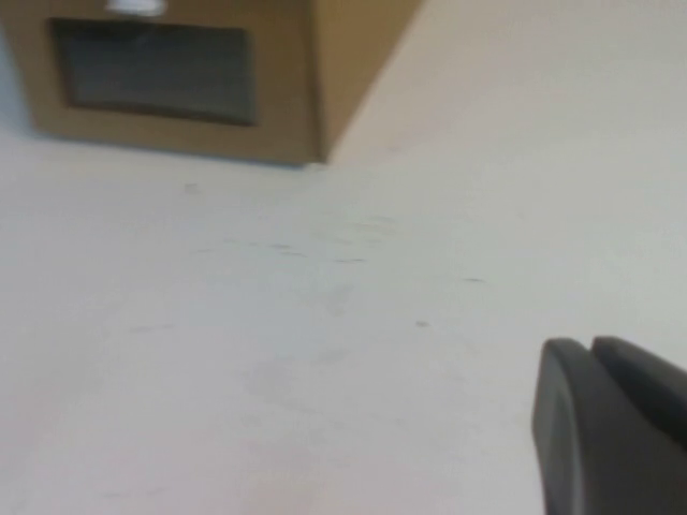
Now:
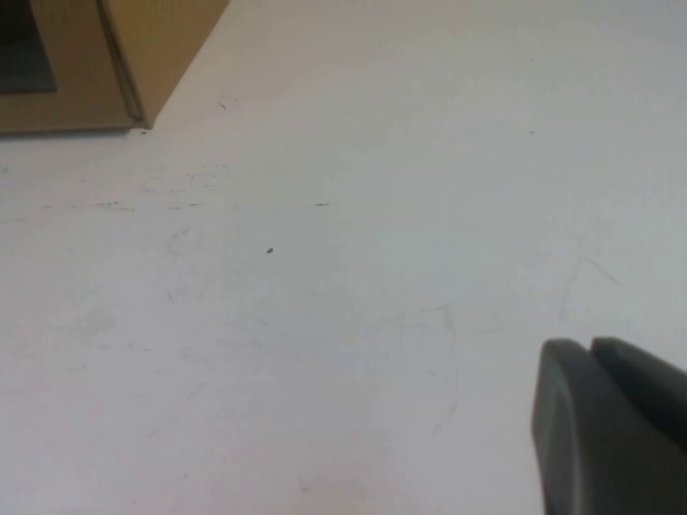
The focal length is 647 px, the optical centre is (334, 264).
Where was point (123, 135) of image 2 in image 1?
[301, 169]
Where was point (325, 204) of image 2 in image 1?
[476, 283]
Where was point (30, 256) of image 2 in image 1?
[217, 288]
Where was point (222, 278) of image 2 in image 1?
[375, 345]
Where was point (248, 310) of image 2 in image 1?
[394, 384]
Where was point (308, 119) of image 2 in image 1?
[471, 180]
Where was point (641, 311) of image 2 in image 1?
out of view
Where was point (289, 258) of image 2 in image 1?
[436, 336]
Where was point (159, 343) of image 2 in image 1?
[316, 401]
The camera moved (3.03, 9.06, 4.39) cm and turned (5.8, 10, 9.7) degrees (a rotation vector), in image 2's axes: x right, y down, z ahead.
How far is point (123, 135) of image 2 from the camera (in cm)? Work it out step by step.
Match in image 1: (301, 169)
Lens distortion: small
Corrected for the turn = (301, 169) rotated by (-5.8, -10, -9.7) degrees = (176, 250)
Shift in y = 250 - 135 = 115 px
Pixels from centre = 250 - 264 = -14 px
Depth = (focal length * move down - pixels from centre * move ahead) / shift = (647 * 9.06 - (-14) * 4.39) / 115 = (5861.82 - (-61.46)) / 115 = 5923.28 / 115 = 51.5 cm
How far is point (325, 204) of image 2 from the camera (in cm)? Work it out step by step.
Match in image 1: (476, 283)
Lens distortion: small
Corrected for the turn = (476, 283) rotated by (-5.8, -10, -9.7) degrees = (368, 333)
Shift in y = 333 - 204 = 129 px
Pixels from centre = 333 - 264 = 69 px
Depth = (focal length * move down - pixels from centre * move ahead) / shift = (647 * 9.06 - 69 * 4.39) / 129 = (5861.82 - 302.91) / 129 = 5558.91 / 129 = 43.1 cm
